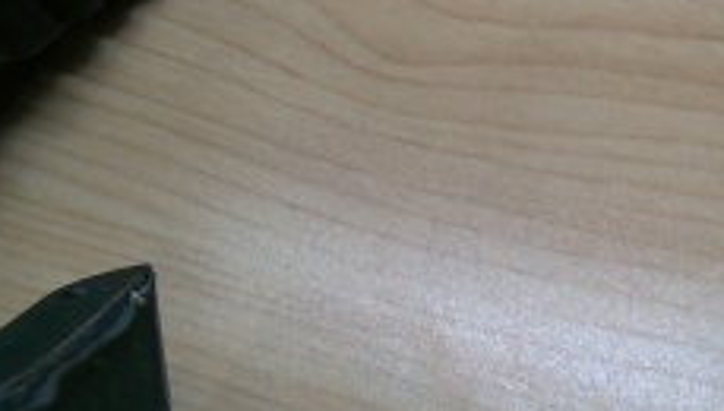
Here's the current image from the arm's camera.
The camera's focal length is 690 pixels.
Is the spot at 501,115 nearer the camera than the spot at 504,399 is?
no
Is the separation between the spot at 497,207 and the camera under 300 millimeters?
yes
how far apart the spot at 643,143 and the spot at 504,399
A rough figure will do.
53 millimeters
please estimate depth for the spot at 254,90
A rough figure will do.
135 millimeters
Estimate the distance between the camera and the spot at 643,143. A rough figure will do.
119 millimeters
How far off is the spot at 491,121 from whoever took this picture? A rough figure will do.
125 millimeters
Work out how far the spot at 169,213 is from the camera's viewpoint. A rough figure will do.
125 millimeters
